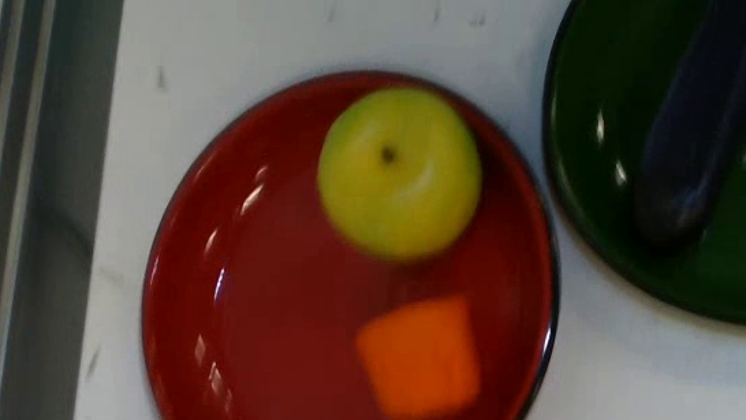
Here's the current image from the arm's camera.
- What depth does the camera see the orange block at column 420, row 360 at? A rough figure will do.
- 40 centimetres.
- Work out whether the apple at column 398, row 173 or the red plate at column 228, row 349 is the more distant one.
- The red plate.
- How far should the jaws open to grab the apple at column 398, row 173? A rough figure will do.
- 8 centimetres.
